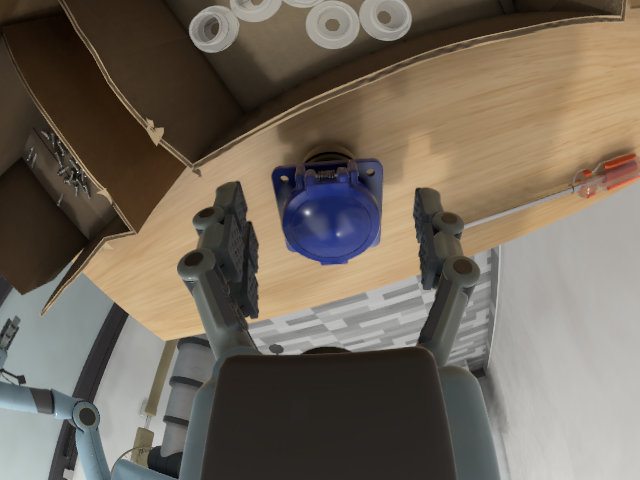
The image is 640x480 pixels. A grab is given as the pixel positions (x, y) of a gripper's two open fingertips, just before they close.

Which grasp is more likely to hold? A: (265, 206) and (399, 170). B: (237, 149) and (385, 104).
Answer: A

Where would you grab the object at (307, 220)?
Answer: [[262, 200], [397, 194]]

